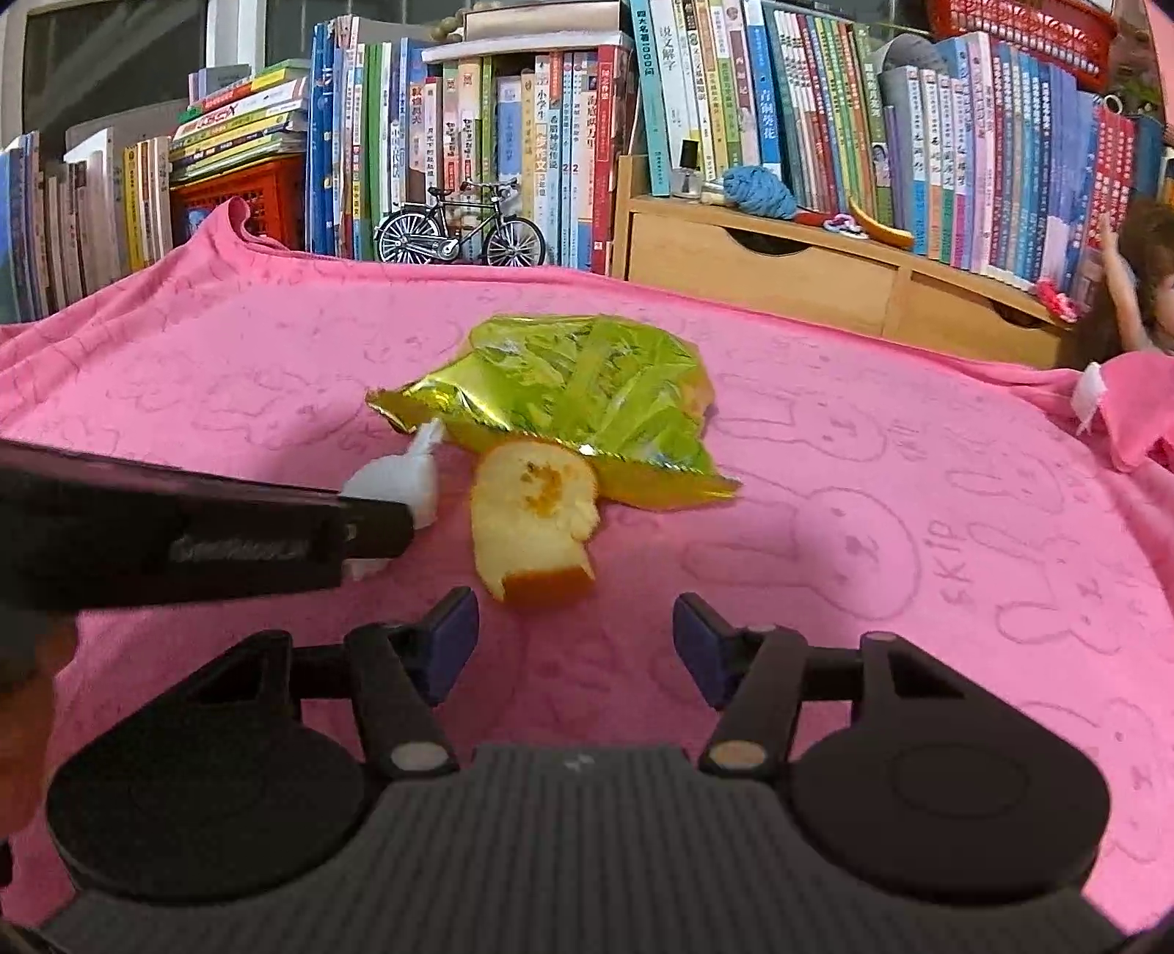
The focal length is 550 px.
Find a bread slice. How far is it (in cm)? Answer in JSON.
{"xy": [535, 515], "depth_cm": 17.7}
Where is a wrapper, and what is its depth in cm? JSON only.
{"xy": [578, 388], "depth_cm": 22.5}
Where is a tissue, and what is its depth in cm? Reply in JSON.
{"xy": [401, 468], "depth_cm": 19.4}
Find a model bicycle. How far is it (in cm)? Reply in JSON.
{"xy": [461, 228], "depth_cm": 50.9}
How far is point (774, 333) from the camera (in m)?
0.41
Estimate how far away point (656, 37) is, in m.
0.38
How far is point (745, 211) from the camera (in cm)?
42.8
